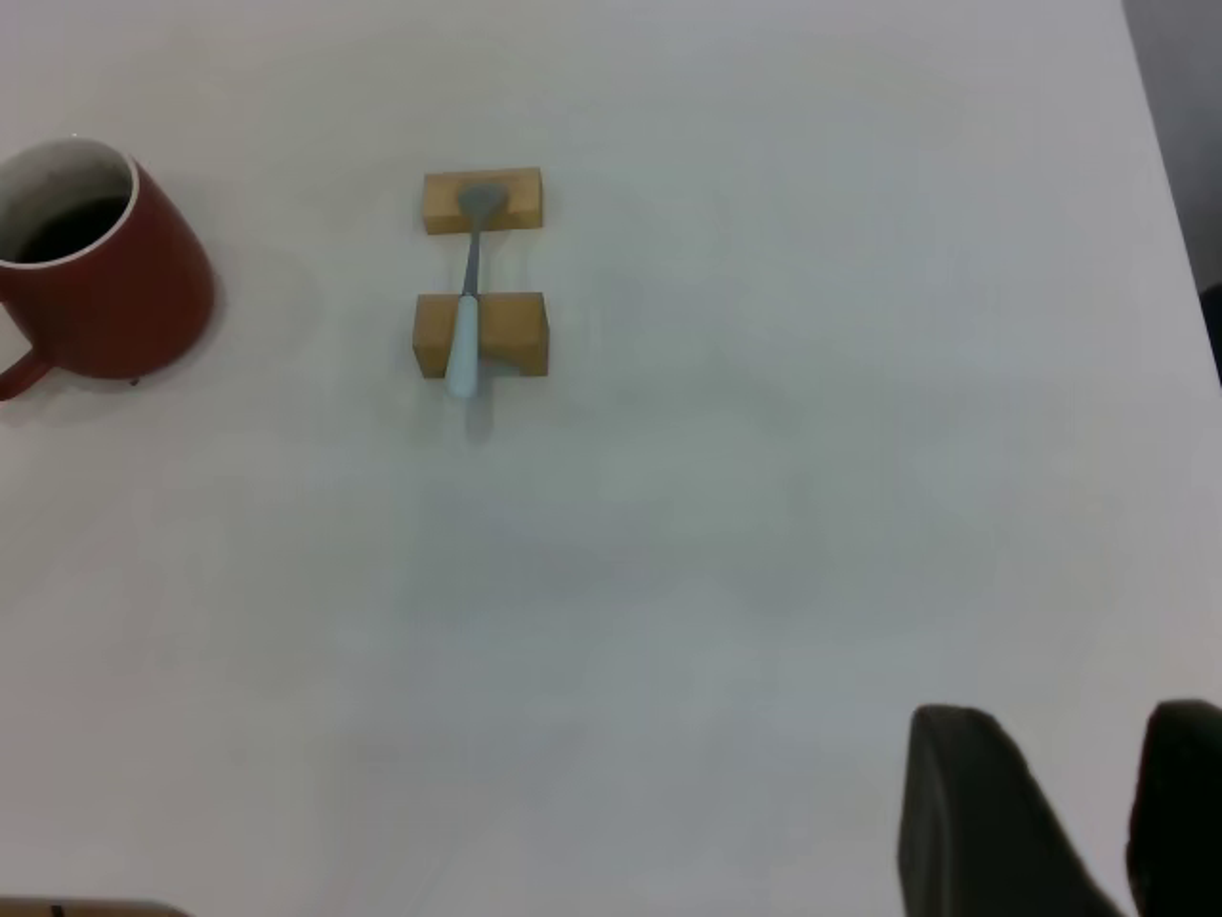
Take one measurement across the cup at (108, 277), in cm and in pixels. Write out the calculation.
Actual span ≈ 10.9 cm
Edges: (108, 146), (108, 379)
Apparent span = 379 - 146 = 233 px
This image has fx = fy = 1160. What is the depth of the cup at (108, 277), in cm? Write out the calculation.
Depth = focal length * actual span / apparent span = 1160 * 10.9 / 233 = 54.3 cm
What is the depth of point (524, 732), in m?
0.477
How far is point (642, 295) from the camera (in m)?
0.588
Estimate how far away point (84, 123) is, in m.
0.666
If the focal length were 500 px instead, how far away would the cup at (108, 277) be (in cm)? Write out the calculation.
Depth = focal length * actual span / apparent span = 500 * 10.9 / 233 = 23.4 cm
